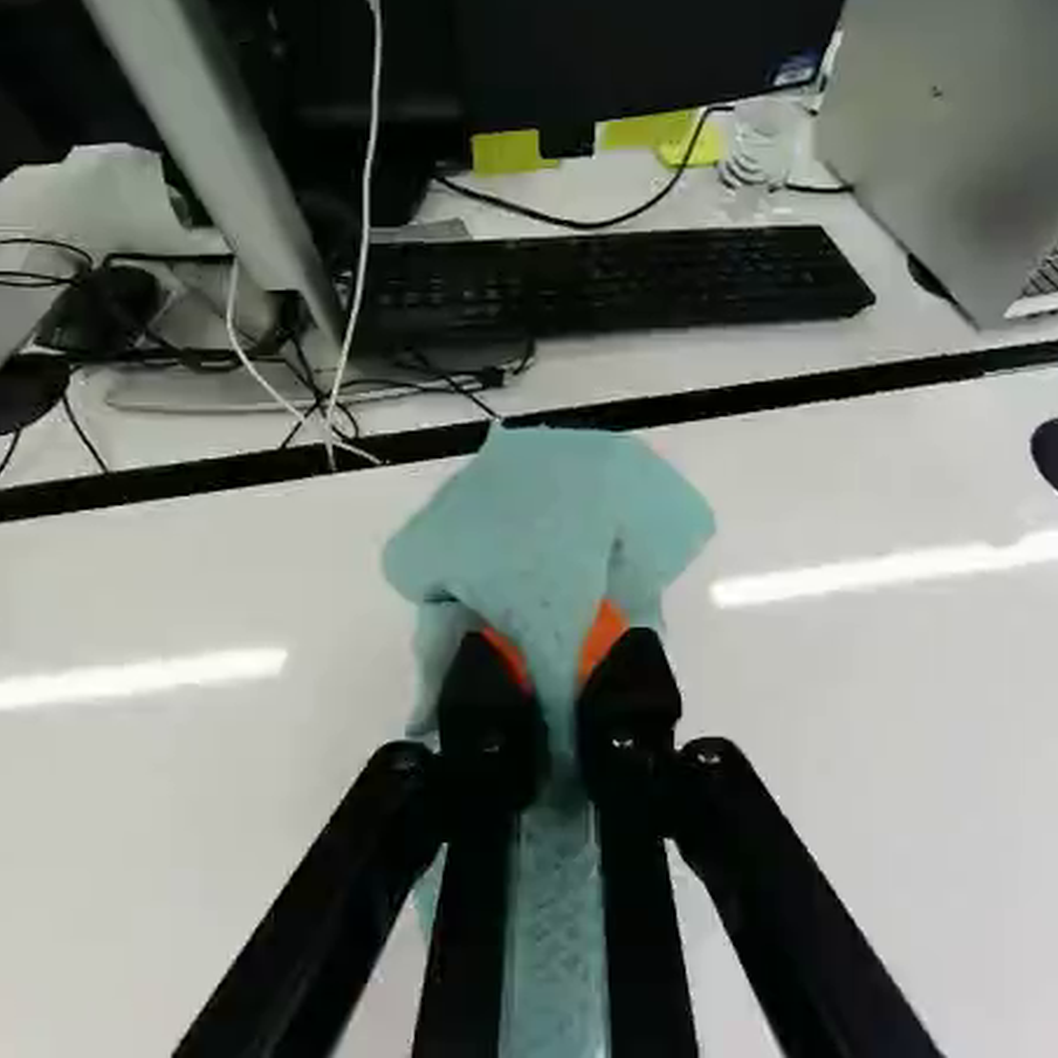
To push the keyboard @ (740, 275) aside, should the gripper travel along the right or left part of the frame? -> right
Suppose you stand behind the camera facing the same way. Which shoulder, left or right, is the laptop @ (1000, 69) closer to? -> right
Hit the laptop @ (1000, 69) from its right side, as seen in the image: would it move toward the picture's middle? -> yes
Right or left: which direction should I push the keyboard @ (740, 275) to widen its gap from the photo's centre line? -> right
